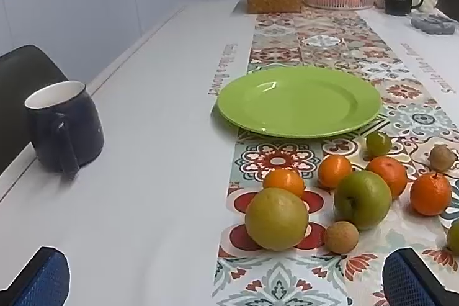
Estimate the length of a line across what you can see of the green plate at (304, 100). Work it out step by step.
Real span ≈ 21.9 cm
Edges: (217, 102), (381, 102)
Span in pixels = 381 − 217 = 164 px
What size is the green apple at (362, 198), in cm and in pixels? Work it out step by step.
Real span ≈ 4.4 cm
Edges: (351, 221), (375, 173)
Span in pixels = √((375 − 351)² + (221 − 173)²) = 54 px
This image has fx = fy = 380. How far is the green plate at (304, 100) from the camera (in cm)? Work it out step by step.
Distance = focal length × real span / span in pixels = 380 × 21.9 / 164 = 50.7 cm
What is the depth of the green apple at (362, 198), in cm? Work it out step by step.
Distance = focal length × real span / span in pixels = 380 × 4.4 / 54 = 31.0 cm
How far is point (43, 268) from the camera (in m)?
0.09
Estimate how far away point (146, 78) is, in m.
0.68
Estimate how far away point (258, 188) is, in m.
0.38
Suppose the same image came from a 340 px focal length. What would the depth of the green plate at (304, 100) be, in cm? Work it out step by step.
Distance = focal length × real span / span in pixels = 340 × 21.9 / 164 = 45.4 cm
